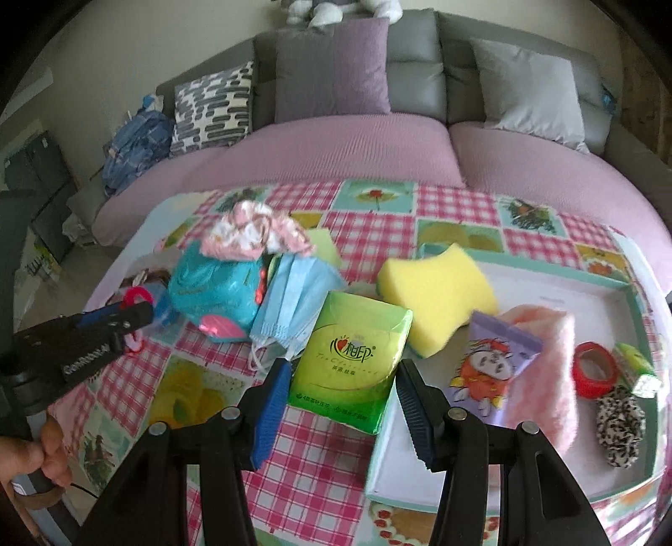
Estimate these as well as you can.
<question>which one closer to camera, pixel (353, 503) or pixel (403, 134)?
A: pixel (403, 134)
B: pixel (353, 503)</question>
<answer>B</answer>
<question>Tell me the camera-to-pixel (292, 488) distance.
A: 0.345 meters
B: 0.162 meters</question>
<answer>B</answer>
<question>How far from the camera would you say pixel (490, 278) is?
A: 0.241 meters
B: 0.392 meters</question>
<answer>A</answer>
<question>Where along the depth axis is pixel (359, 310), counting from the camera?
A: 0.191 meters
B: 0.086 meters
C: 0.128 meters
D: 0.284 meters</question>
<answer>C</answer>
